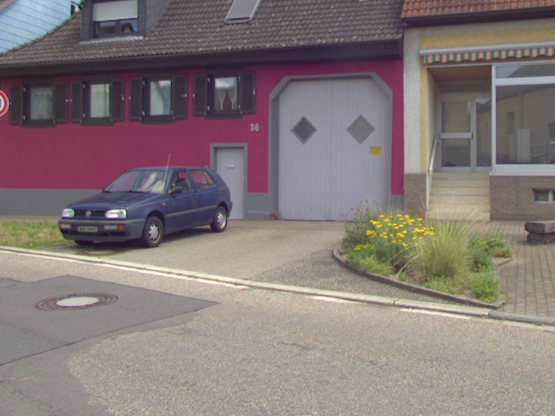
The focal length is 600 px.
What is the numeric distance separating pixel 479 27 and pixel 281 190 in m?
6.36

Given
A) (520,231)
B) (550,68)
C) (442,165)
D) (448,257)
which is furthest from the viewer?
(442,165)

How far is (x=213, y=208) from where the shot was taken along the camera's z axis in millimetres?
12762

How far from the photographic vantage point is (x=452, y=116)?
18.0 meters

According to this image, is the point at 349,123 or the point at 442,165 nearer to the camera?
the point at 349,123

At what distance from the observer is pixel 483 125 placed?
17.7 m

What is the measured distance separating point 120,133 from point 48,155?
261 cm

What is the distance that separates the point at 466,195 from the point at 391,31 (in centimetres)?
437

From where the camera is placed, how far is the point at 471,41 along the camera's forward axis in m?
13.8

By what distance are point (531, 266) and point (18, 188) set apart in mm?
15754

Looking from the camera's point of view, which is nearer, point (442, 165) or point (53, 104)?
point (442, 165)

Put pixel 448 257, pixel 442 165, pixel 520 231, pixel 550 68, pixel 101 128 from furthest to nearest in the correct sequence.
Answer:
pixel 101 128 > pixel 442 165 > pixel 550 68 > pixel 520 231 > pixel 448 257

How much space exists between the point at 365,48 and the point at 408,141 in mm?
2425

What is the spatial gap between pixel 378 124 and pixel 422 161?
1.50 meters

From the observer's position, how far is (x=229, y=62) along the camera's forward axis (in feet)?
51.3

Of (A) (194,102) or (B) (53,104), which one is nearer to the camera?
(A) (194,102)

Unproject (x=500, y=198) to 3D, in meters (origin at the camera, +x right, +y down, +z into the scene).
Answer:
(5.17, -0.20, 13.70)

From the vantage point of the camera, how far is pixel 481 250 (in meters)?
7.79

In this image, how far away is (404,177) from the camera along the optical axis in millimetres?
14597

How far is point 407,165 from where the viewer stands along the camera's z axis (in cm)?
1453

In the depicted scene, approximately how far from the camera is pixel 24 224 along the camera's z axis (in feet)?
52.6

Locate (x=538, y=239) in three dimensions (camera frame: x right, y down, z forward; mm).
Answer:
(4391, 517, 9962)

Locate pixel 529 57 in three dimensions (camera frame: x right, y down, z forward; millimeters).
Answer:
(5791, -3351, 13346)
